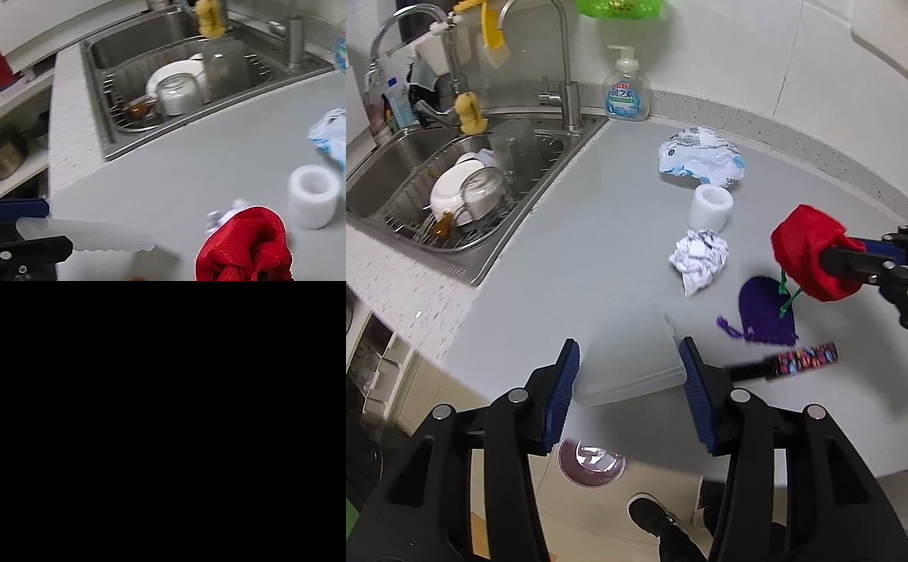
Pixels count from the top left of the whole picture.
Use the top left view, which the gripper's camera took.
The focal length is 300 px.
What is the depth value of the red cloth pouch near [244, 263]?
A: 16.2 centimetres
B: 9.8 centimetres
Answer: B: 9.8 centimetres
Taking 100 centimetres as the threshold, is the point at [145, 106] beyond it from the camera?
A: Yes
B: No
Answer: B: No
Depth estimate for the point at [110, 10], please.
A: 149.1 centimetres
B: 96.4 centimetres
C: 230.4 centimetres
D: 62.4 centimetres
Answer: B: 96.4 centimetres
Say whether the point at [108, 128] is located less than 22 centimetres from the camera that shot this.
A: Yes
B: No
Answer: B: No
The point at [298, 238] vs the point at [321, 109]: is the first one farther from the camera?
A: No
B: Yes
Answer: A: No
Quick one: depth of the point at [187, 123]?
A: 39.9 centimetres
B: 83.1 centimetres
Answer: A: 39.9 centimetres
